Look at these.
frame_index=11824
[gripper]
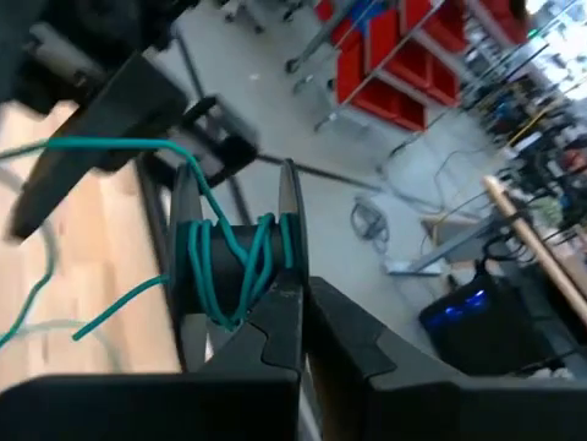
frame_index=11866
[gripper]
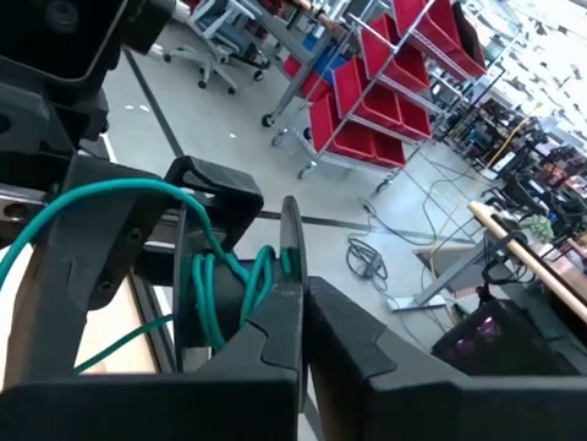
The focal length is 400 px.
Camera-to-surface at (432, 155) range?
5.79m

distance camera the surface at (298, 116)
3.45m

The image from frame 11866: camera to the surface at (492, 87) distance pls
5.25m

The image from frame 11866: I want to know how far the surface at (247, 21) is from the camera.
3.35m

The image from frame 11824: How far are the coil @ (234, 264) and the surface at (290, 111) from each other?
2.92m

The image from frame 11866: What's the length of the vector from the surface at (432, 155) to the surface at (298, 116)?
3.03m

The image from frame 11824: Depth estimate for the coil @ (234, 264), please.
0.12m

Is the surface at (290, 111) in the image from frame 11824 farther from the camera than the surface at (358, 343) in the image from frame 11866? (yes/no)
yes

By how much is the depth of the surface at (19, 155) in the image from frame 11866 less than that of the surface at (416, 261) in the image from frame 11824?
2.59m

